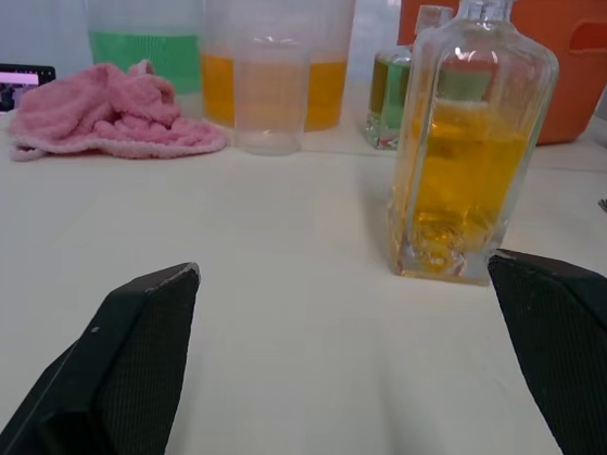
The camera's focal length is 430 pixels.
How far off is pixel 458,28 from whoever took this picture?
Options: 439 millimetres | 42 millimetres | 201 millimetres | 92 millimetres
201 millimetres
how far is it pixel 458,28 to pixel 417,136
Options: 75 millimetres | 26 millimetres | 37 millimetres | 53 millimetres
53 millimetres
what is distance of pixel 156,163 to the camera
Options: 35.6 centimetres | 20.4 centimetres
35.6 centimetres
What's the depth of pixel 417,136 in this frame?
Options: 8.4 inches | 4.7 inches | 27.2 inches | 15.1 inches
8.4 inches
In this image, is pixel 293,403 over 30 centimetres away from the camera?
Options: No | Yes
No
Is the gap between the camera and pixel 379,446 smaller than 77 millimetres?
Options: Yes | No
No
